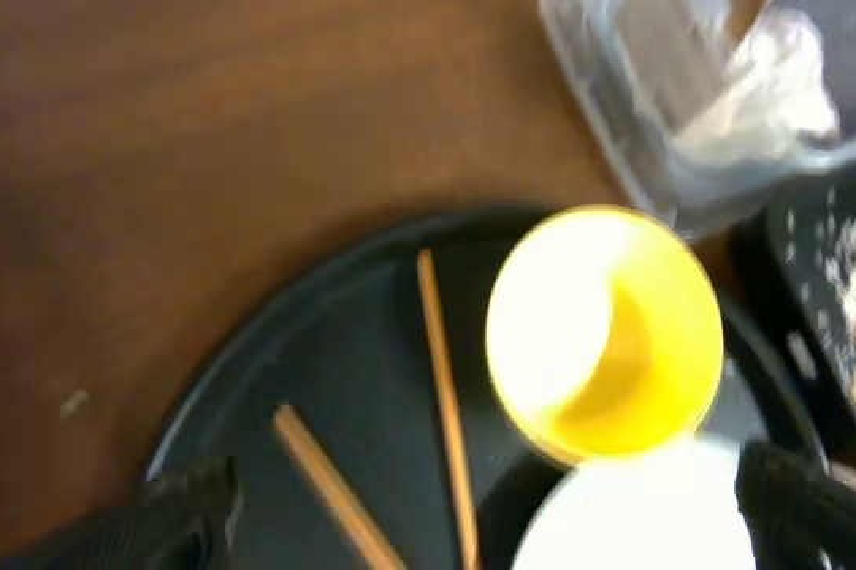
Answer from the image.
wrist-cam gripper alignment to the white plate @ (638, 513) (inches; use signs: + is left and up): [-3.1, -6.3]
the black tray @ (324, 353) left/right of gripper: left
the yellow bowl @ (603, 334) ahead of fingertips along the tool axis (inches): 7.0
the chopstick @ (425, 266) range from camera (inches): 10.7
the chopstick @ (425, 266) left or right of hand: left
